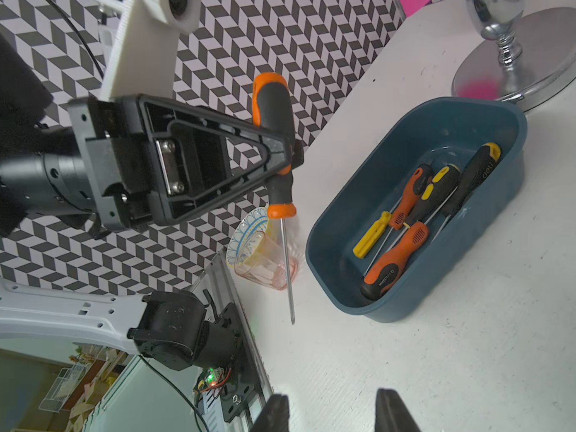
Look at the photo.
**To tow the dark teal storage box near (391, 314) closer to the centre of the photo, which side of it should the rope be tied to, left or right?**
left

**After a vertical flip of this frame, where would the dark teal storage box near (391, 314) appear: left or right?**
right

